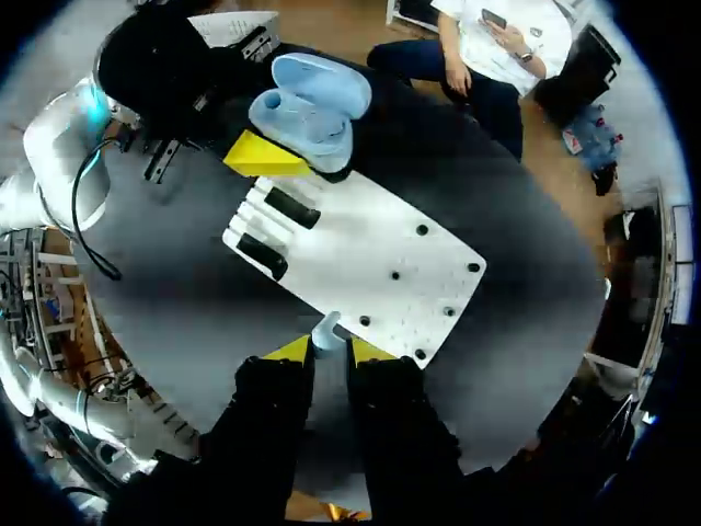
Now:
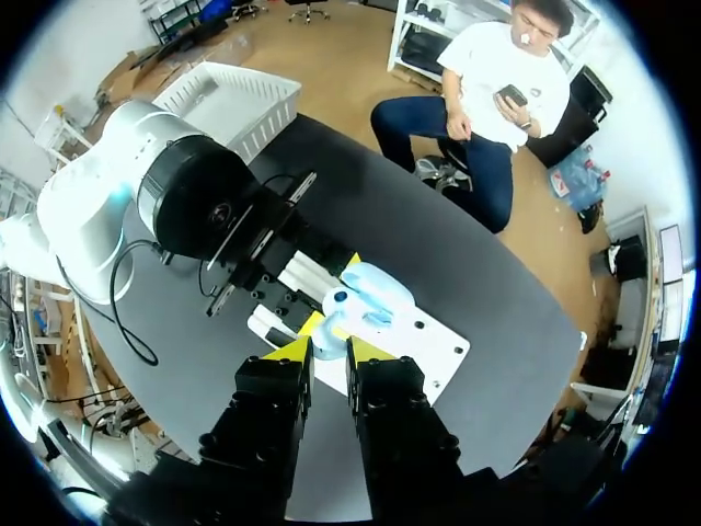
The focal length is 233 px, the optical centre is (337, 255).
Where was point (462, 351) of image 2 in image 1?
[479, 268]
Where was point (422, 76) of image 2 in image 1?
[421, 28]
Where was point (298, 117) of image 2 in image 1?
[284, 44]
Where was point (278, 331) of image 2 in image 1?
[254, 238]
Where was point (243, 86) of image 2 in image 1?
[229, 29]
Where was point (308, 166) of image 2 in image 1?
hidden
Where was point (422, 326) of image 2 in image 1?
[425, 231]
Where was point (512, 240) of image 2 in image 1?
hidden
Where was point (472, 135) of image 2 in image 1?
[475, 75]
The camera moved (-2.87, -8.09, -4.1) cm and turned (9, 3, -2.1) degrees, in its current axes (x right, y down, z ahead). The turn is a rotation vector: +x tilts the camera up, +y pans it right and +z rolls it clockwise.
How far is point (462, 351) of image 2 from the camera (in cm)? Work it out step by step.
In image 1: (479, 268)
Lens distortion: too large to triangulate
Estimated depth: about 29.2 cm
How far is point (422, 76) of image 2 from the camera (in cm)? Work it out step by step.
In image 1: (421, 28)
Lens distortion: too large to triangulate
Estimated depth: about 137.4 cm
